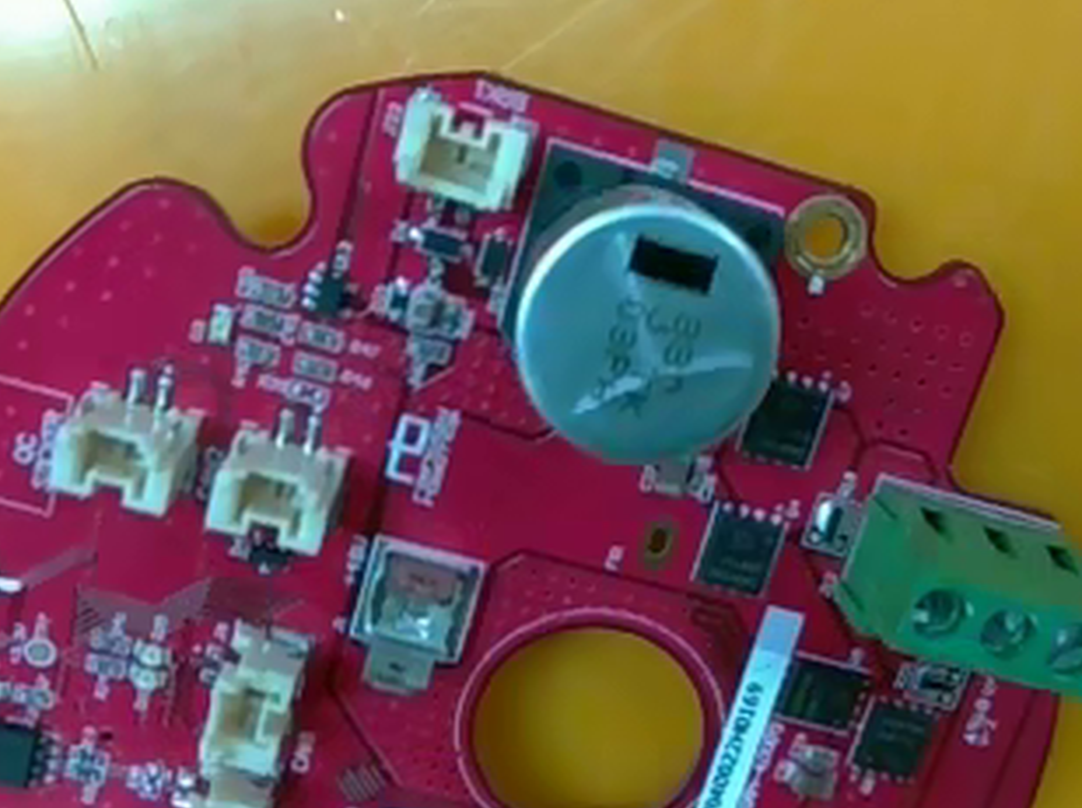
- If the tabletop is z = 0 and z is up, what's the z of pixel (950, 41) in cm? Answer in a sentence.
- Relative to the tabletop, the height of pixel (950, 41) is 0.0cm.
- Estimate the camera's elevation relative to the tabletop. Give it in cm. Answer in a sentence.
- The lens's height over the tabletop is 10.8cm.
